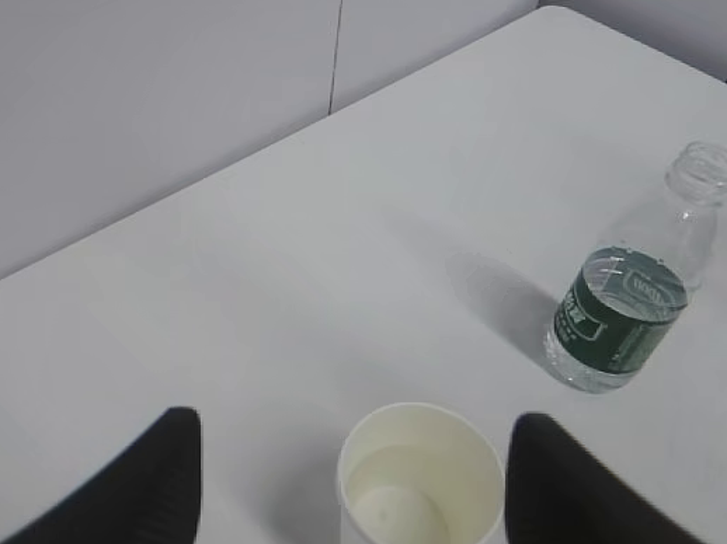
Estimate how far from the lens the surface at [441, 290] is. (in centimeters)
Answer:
About 50.1 cm
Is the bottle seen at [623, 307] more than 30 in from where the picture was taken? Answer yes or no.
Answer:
No
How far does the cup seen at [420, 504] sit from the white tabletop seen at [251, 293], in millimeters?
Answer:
About 183 mm
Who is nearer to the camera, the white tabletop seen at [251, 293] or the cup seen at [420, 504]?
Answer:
The cup
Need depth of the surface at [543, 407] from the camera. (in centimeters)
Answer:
About 44.4 cm
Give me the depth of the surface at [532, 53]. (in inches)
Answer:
About 30.3 in
